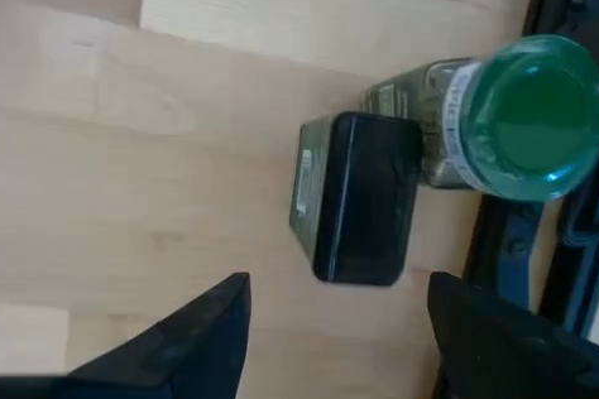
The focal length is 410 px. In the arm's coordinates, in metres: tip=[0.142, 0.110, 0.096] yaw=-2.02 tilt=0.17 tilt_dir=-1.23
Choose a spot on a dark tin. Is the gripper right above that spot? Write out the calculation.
Dark tin: at (359, 197)
Where the gripper would land: (328, 251)
Gap right in the image ≈ 0.010 m
Gap up in the image ≈ 0.018 m
Image right, in the arm's axes = (cos(yaw), sin(yaw)) = (cos(-2.02), sin(-2.02)) = (-0.434, -0.901)
Image up, in the arm's axes = (-sin(yaw), cos(yaw)) = (0.901, -0.434)
Move = gap right × image right + gap up × image up = 0.010 × (-0.434, -0.901) + 0.018 × (0.901, -0.434) = (0.012, -0.017) m
Goal = tip + move = (0.142, 0.110) + (0.012, -0.017) = (0.154, 0.093) m
Distance to move = √(0.012² + (-0.017)²) = 0.021 m
Lined up (within 0.02 m)? 0.021 ≥ 0.02, so no
